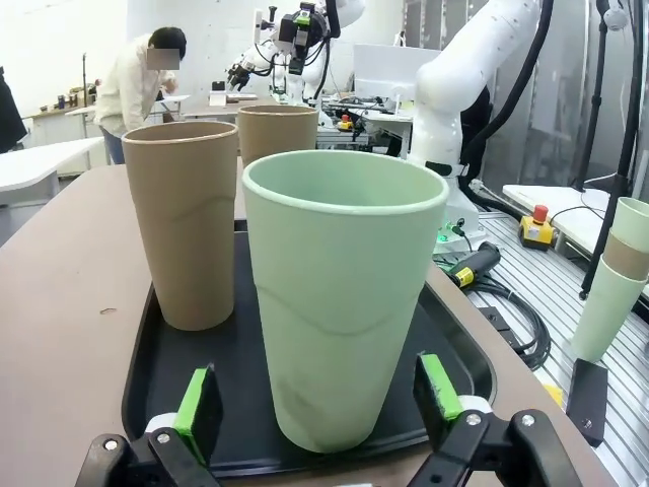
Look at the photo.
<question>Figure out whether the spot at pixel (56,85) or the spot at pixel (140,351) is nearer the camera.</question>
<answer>The spot at pixel (140,351)</answer>
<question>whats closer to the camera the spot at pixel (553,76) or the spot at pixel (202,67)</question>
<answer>The spot at pixel (553,76)</answer>
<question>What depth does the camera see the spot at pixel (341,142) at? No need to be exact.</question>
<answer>213 centimetres</answer>
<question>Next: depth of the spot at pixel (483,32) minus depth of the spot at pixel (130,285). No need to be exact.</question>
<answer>24 centimetres</answer>
